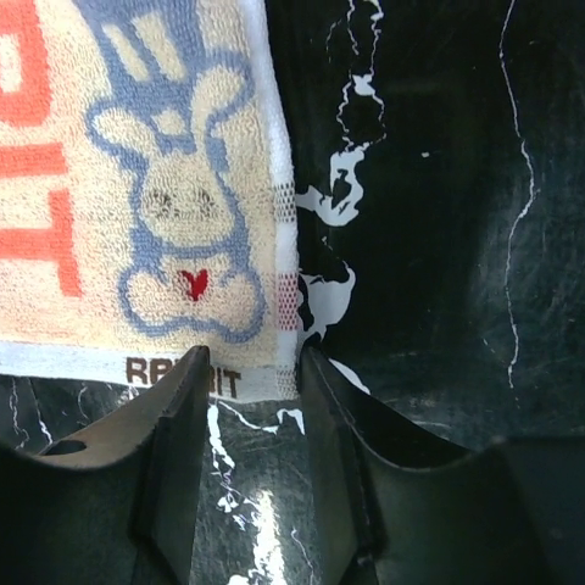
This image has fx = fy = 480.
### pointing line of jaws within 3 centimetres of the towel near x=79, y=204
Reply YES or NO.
NO

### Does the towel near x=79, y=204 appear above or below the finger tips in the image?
above

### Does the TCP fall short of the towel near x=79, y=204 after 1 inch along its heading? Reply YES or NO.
YES

